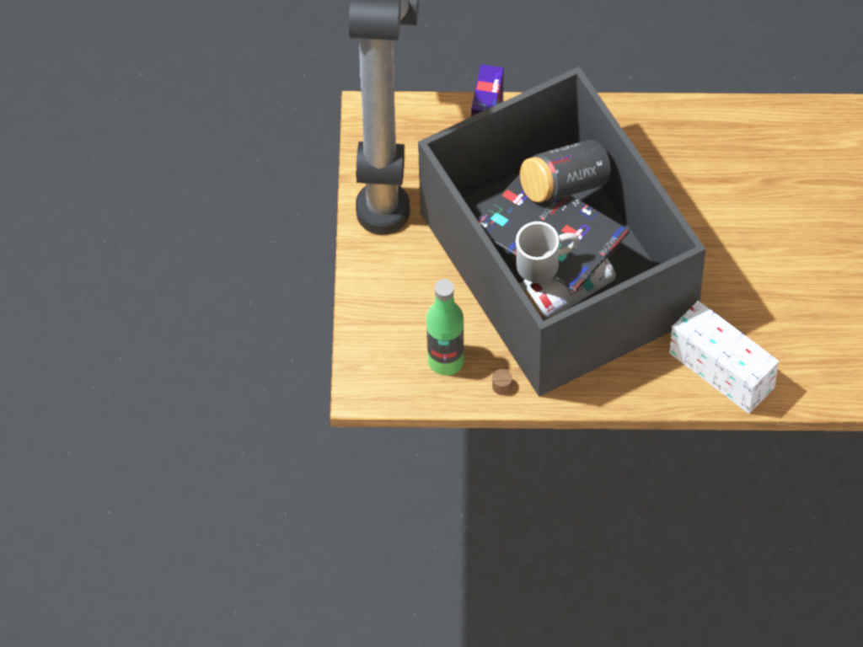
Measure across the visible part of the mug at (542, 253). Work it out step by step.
Real span ≈ 9.2 cm
Endpoints: (532, 282), (552, 228)
Apparent span = sqrt((552 - 532)^2 + (282 - 228)^2) = 58 px
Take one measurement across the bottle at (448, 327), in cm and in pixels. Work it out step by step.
Real span ≈ 5.8 cm
Endpoints: (426, 327), (463, 327)
Apparent span = 463 - 426 = 37 px
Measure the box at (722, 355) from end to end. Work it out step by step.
Real span ≈ 18.7 cm
Endpoints: (677, 321), (769, 391)
Apparent span = sqrt((769 - 677)^2 + (391 - 321)^2) = 116 px
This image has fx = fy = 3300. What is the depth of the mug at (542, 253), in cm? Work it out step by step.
Depth = focal length * real span / apparent span = 3300 * 9.2 / 58 = 523.4 cm
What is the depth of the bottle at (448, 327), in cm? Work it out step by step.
Depth = focal length * real span / apparent span = 3300 * 5.8 / 37 = 517.3 cm
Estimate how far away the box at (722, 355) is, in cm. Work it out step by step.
Depth = focal length * real span / apparent span = 3300 * 18.7 / 116 = 532.0 cm
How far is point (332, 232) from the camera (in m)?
6.476
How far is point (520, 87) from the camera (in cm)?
664.1
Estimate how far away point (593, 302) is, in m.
5.169
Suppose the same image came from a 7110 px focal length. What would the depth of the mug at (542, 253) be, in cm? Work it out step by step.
Depth = focal length * real span / apparent span = 7110 * 9.2 / 58 = 1127.8 cm
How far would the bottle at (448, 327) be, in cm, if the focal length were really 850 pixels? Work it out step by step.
Depth = focal length * real span / apparent span = 850 * 5.8 / 37 = 133.2 cm
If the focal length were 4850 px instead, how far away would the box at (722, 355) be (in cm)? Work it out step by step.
Depth = focal length * real span / apparent span = 4850 * 18.7 / 116 = 781.9 cm
